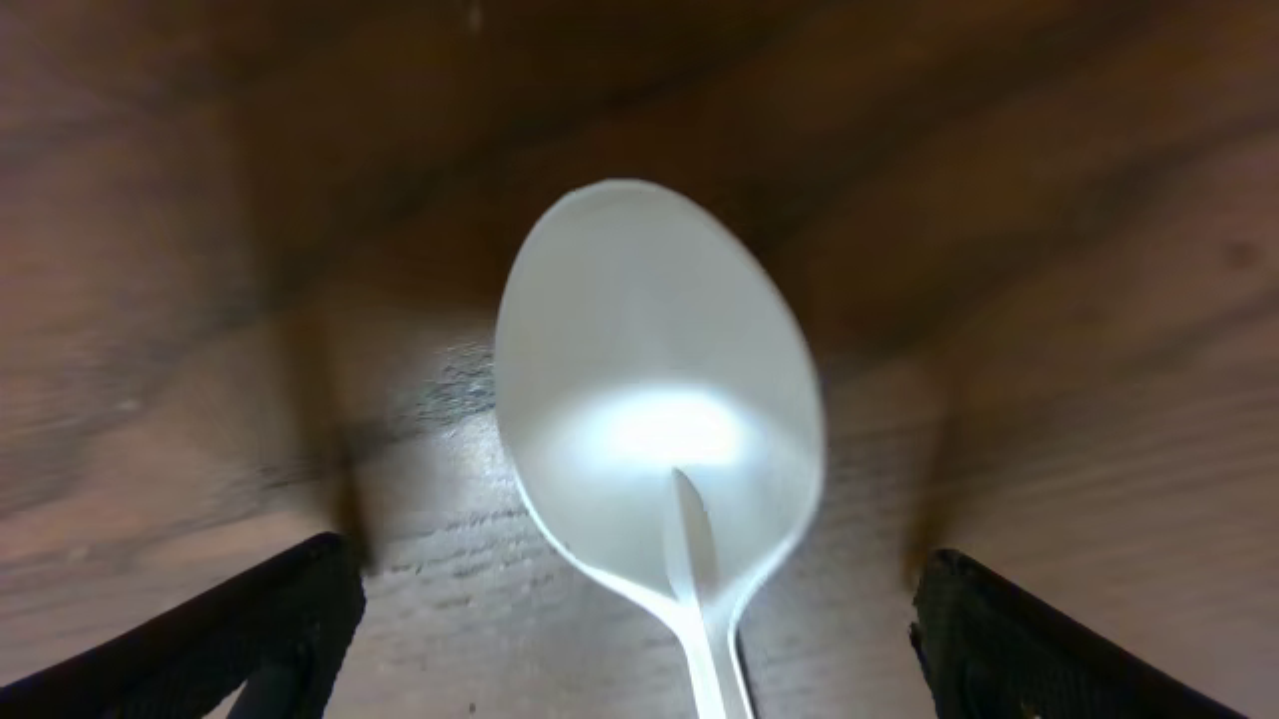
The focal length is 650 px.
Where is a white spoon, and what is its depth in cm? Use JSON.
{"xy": [664, 432], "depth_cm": 8.3}
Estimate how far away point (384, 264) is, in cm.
7.8
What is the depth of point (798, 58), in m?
0.068
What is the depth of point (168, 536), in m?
0.096
